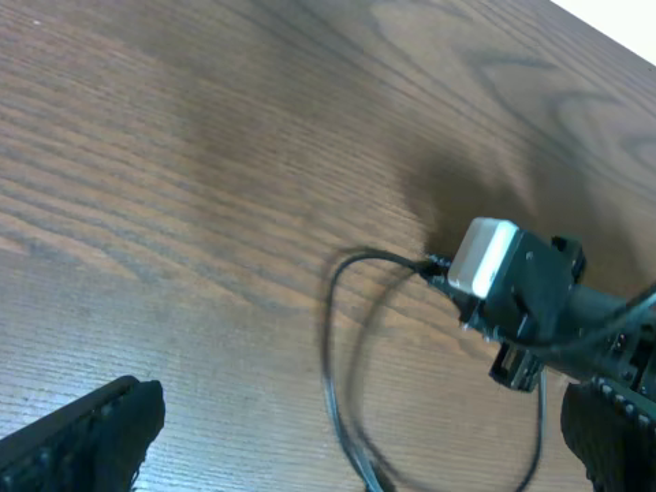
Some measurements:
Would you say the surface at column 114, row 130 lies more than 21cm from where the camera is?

Yes.

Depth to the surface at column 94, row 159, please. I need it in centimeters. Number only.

28.7

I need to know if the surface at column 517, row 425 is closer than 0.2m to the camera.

No.

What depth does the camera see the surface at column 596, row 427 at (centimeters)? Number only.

8.4

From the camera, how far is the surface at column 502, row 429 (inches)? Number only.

14.2

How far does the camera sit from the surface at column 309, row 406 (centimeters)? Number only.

31.5

